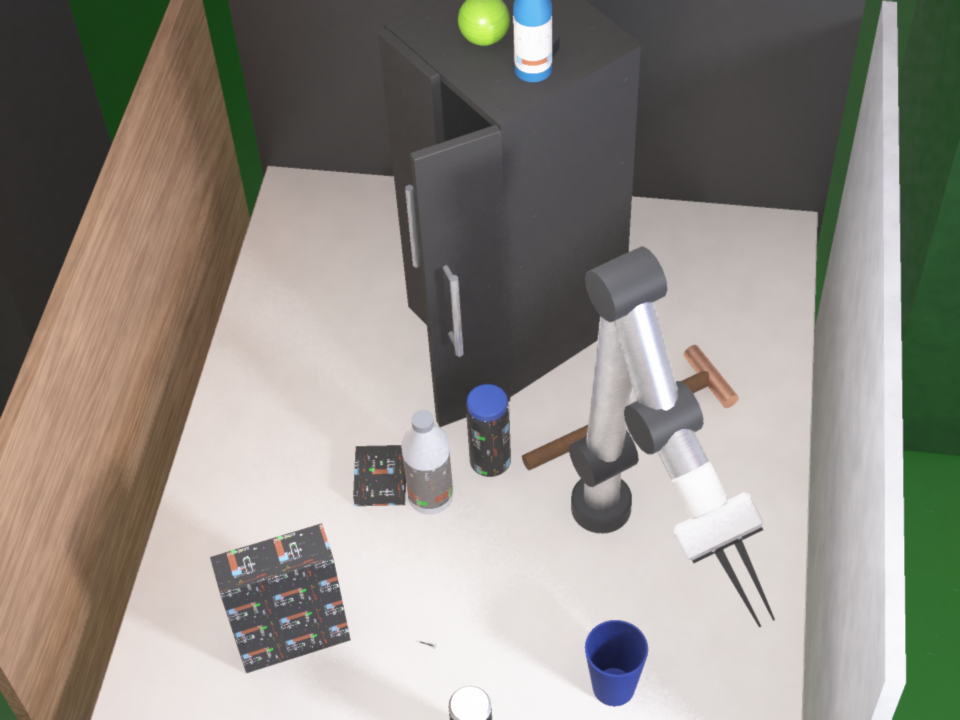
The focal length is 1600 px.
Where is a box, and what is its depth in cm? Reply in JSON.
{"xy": [379, 476], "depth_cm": 229.7}
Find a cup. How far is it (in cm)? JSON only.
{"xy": [615, 657], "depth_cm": 210.6}
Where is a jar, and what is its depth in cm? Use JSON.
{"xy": [488, 430], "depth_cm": 222.3}
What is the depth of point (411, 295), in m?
2.482
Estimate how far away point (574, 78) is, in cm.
201.1
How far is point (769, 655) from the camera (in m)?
2.133
